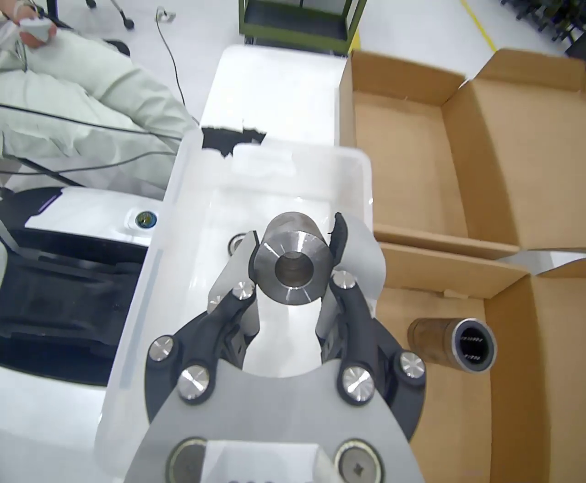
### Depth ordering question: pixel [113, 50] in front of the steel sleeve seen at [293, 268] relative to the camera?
no

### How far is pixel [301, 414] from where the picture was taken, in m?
approx. 0.052 meters

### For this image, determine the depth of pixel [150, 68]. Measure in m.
approx. 1.181 meters

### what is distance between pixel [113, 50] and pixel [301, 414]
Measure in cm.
approx. 85.2 centimeters

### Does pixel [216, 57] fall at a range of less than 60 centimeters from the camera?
no

